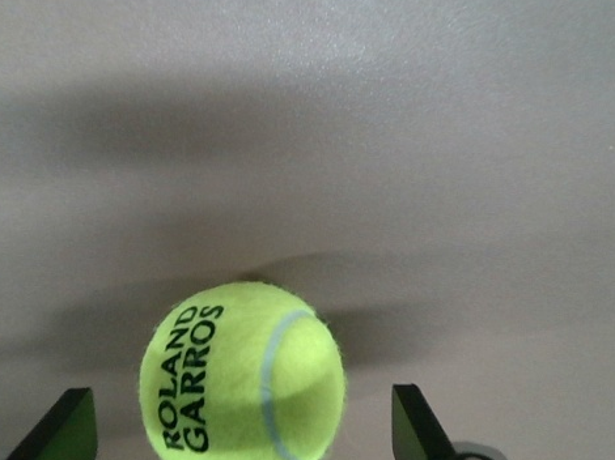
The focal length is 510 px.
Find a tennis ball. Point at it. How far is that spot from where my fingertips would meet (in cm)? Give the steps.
Where the fingertips would meet: pixel (244, 401), depth ~ 16.4 cm
Tennis ball: pixel (241, 382), depth ~ 14.2 cm
Ahead = object depth - fingertip depth = 14.2 - 16.4 = -2.2 cm
Right of the fingertips ~ 0.1 cm
Down from the fingertips ~ -1.4 cm
Total distance = sqrt(ahead**2 + right**2 + down**2) = sqrt((-2.2)**2 + 0.1**2 + (-1.4)**2) = 2.6 cm
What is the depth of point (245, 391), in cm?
14.2
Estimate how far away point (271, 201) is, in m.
0.188
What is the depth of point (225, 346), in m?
0.146
